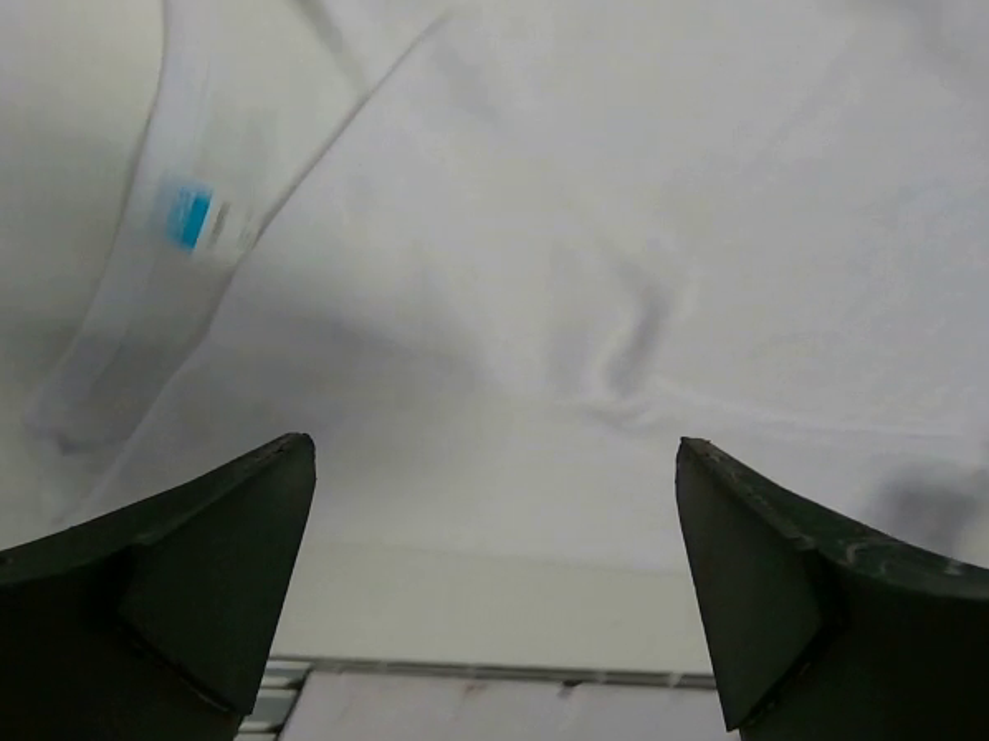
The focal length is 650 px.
(1) Please estimate how far the blue neck label lies ahead of the gripper tips along its pointing axis.
Solution: Around 0.090 metres
